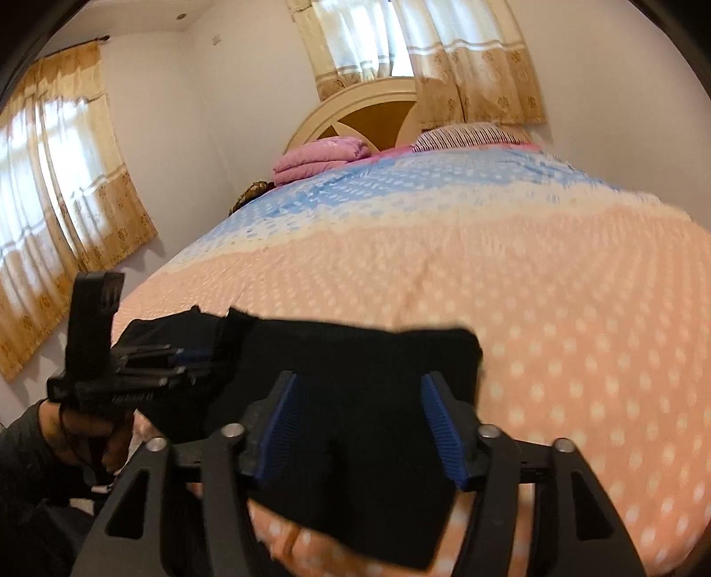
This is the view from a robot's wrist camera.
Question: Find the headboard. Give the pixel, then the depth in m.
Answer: (x=369, y=111), 1.47 m

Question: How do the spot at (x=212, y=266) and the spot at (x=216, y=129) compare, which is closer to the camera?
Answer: The spot at (x=212, y=266), by the look of it.

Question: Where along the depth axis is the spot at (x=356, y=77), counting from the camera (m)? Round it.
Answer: Looks like 1.37 m.

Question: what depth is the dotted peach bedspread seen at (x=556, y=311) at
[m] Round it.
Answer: Approximately 0.16 m.

